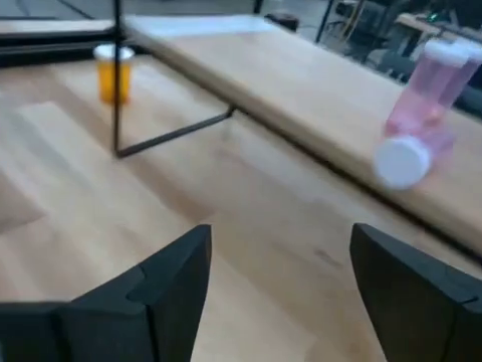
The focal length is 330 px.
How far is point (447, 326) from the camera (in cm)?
6.0
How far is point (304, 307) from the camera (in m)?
0.279
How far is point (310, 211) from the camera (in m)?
0.384
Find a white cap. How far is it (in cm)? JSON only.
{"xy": [403, 155], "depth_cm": 17.0}
